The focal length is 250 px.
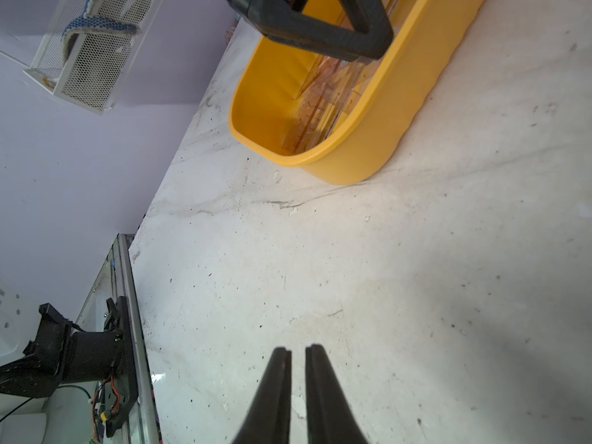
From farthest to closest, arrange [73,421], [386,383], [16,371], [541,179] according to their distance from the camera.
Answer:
[73,421], [16,371], [386,383], [541,179]

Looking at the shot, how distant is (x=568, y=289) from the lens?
0.109 m

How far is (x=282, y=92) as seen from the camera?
25.9cm

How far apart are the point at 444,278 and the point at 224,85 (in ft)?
1.490

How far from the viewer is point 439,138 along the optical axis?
0.163 metres

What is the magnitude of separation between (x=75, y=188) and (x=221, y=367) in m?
0.535

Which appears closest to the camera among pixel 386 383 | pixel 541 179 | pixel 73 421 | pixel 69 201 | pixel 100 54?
pixel 541 179

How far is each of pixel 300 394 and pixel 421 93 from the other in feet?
0.683

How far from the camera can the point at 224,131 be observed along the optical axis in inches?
15.35

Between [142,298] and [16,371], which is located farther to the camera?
[142,298]

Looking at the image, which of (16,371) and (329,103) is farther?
(16,371)

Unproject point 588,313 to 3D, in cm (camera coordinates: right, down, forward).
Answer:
(12.1, 3.5, 10.4)

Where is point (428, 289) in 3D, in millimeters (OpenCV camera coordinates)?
(76, 36, 144)

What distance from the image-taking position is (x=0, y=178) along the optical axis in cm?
46.6

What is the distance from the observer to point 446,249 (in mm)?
143

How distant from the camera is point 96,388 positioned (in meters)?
0.402

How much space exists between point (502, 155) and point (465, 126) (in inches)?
1.10

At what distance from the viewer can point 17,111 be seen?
1.450 feet

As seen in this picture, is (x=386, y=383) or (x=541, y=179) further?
(x=386, y=383)

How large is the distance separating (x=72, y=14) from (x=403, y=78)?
0.556 metres

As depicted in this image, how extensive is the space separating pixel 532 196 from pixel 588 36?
3.27 inches

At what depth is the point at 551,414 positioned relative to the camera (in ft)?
0.338

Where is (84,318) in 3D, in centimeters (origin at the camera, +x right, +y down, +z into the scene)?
(-50.0, 21.2, 59.3)
